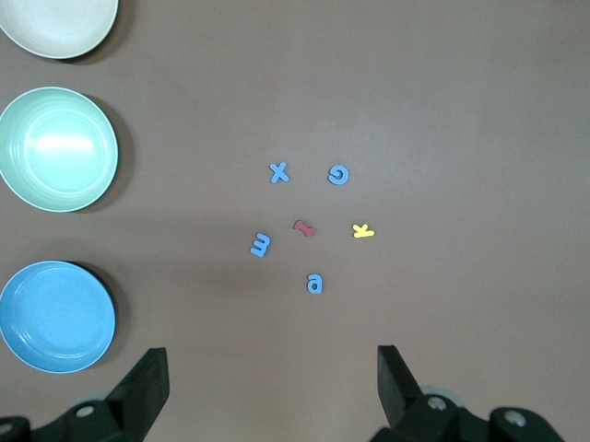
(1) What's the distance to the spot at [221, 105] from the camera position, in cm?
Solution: I'd say 58.1 cm.
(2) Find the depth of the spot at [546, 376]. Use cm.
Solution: 62.8 cm or so.
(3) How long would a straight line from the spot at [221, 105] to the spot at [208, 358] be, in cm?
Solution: Somewhere around 43.7 cm.
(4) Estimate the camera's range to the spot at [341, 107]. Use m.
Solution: It's about 0.579 m away.
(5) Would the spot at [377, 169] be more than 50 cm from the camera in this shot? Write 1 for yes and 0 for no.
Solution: 1
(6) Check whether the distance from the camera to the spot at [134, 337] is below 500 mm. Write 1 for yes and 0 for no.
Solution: 0
